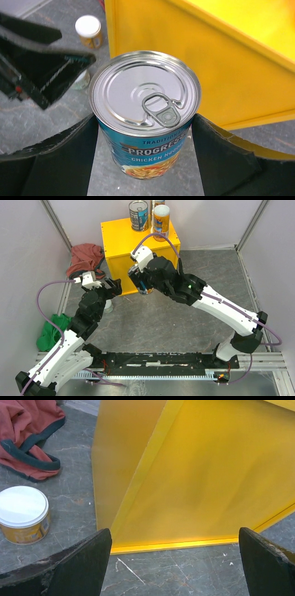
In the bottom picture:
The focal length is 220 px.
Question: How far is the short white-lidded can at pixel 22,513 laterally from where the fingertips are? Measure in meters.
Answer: 0.210 to the left

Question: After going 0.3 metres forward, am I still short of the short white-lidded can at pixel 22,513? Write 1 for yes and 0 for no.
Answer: 0

